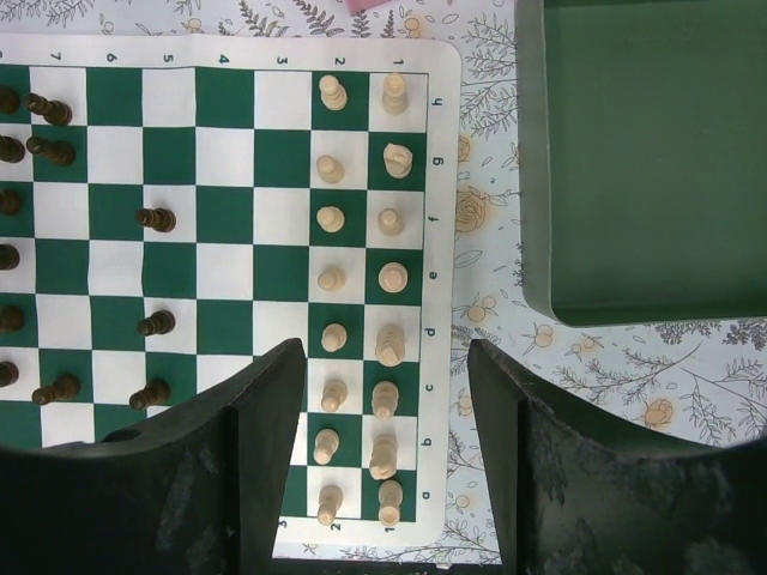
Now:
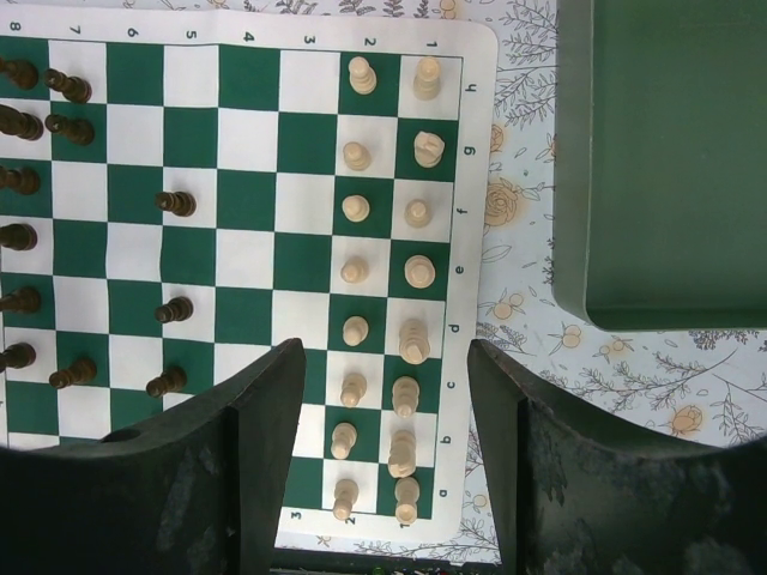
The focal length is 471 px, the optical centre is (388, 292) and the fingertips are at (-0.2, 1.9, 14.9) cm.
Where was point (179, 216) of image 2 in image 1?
[160, 232]
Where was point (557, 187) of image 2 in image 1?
[523, 193]
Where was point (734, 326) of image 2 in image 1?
[698, 320]
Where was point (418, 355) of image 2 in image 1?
[393, 357]
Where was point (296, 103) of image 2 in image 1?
[271, 120]
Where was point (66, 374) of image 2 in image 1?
[49, 390]
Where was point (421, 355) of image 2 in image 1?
[396, 357]
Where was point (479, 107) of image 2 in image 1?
[446, 119]
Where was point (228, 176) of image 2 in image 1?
[207, 192]
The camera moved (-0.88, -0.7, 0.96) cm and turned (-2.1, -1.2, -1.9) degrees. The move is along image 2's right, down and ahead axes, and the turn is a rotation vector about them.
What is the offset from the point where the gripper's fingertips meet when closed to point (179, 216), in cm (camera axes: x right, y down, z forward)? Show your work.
Same point in image 1: (160, 232)
Lens distortion: small
Without the rotation = (160, 232) rotated by (2.1, 1.2, 1.9) degrees = (173, 208)
Disparity in y = 208 - 216 = -8 px, too small to triangulate
Depth: about 29.9 cm
Right of the camera = (x - centre x) * depth / focal length = (179 - 388) * 29.9 / 471 = -13.3 cm
Down from the camera = (y - centre y) * depth / focal length = (216 - 292) * 29.9 / 471 = -4.8 cm
From the fingertips = (right, down, depth) - fingertips = (-13.3, -4.8, 29.9) - (-0.2, 1.9, 14.9) = (-13.1, -6.7, 15.0) cm
Between the fingers? no
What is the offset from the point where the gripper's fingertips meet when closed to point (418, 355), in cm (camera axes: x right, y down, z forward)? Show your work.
Same point in image 1: (393, 357)
Lens distortion: small
Without the rotation = (393, 357) rotated by (2.1, 1.2, 1.9) degrees = (401, 340)
Disparity in x = 401 - 418 = -17 px
Pixels from centre = 401 - 388 = 13 px
Depth = (focal length * move right - pixels from centre * move ahead) / disparity = (471 * (-0.88) - 13 * 0.96) / (-17) = (-414.48 - 12.48) / (-17) = -426.96 / (-17) = 25.1 cm
Right of the camera = (x - centre x) * depth / focal length = (418 - 388) * 25.1 / 471 = 1.6 cm
Down from the camera = (y - centre y) * depth / focal length = (355 - 292) * 25.1 / 471 = 3.4 cm
From the fingertips = (right, down, depth) - fingertips = (1.6, 3.4, 25.1) - (-0.2, 1.9, 14.9) = (1.8, 1.5, 10.2) cm
Between the fingers? no
